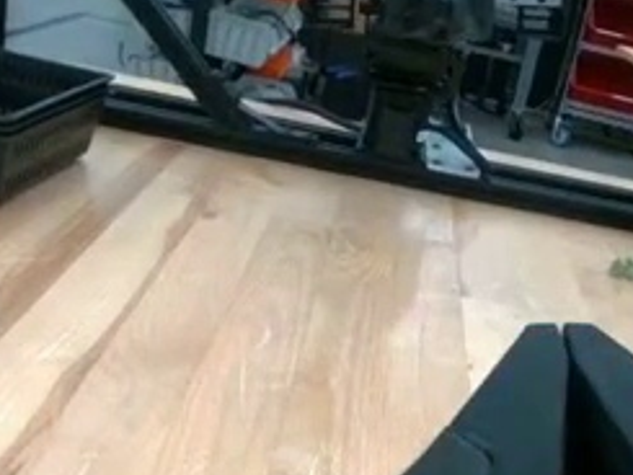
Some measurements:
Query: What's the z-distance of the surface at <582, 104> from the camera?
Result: approximately 449.8 cm
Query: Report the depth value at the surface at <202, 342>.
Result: approximately 45.7 cm
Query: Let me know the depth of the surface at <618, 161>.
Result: approximately 422.4 cm
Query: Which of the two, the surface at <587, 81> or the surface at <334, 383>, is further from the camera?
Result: the surface at <587, 81>
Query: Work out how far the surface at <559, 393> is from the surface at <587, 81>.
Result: approximately 474.8 cm
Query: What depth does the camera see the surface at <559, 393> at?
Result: approximately 7.9 cm
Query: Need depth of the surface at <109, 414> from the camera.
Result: approximately 38.9 cm
